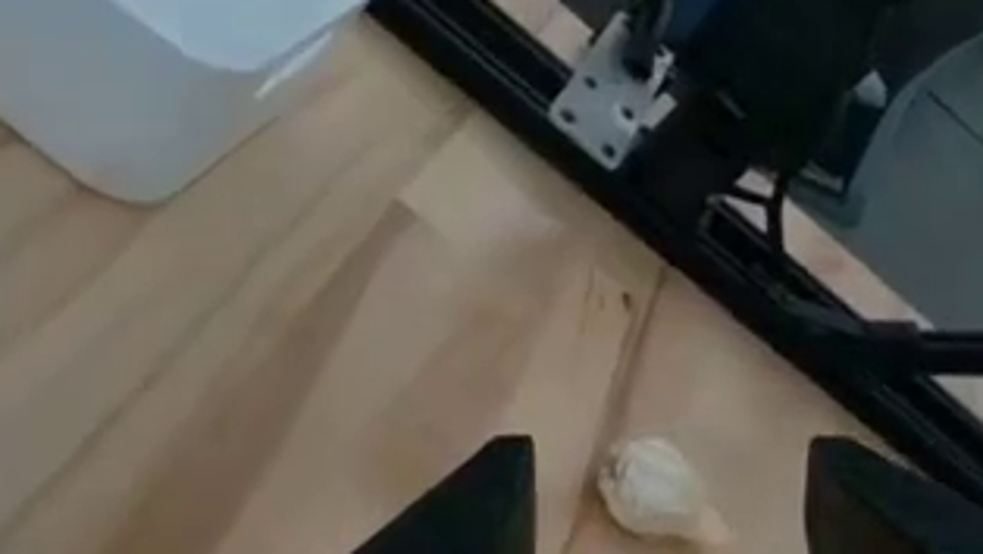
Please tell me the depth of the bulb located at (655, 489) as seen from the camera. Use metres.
Maybe 0.425 m.
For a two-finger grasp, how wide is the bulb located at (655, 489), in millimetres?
42 mm wide.
